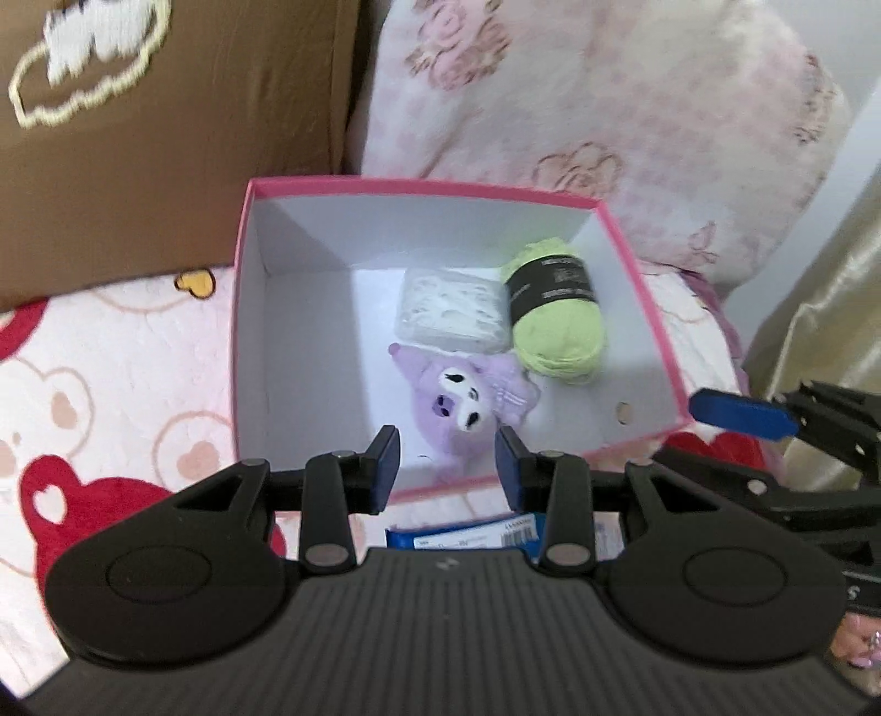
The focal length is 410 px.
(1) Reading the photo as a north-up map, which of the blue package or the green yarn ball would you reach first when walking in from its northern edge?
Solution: the green yarn ball
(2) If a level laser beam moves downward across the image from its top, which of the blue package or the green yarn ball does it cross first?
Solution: the green yarn ball
